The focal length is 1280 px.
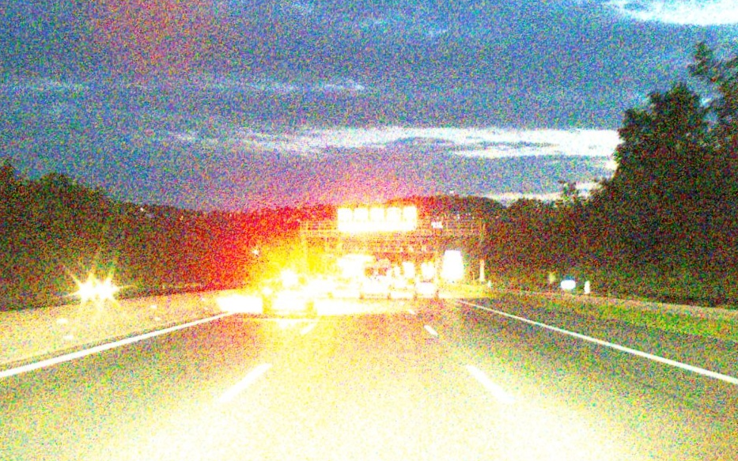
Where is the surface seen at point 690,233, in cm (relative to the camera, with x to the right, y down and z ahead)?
(1264, 11, 4977)

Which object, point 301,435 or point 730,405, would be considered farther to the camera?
point 730,405

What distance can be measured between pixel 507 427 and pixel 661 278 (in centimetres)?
5197

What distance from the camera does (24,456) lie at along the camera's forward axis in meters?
10.5

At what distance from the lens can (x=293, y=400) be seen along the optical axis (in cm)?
1550

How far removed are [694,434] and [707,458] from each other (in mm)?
1575

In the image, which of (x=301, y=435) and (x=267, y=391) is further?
(x=267, y=391)

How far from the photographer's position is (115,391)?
16.3 metres

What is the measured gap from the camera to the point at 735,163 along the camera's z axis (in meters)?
48.7

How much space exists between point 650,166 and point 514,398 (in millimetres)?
50523

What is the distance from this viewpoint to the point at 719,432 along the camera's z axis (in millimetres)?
12797

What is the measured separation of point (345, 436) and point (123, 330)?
61.7ft

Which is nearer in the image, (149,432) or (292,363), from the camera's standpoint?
(149,432)

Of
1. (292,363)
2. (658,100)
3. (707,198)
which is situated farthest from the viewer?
(658,100)

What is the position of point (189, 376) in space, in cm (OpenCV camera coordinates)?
(-262, 204, 1874)

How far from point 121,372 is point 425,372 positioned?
4.66 metres

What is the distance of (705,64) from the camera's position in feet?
188

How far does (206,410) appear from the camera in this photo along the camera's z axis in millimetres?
14192

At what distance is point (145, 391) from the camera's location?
1640 cm

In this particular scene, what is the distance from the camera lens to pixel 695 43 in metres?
57.8

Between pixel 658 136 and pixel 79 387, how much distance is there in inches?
1972

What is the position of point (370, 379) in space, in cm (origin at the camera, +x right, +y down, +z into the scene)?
(3, 206, 1852)

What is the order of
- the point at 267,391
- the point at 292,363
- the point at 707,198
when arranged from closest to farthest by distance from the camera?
1. the point at 267,391
2. the point at 292,363
3. the point at 707,198
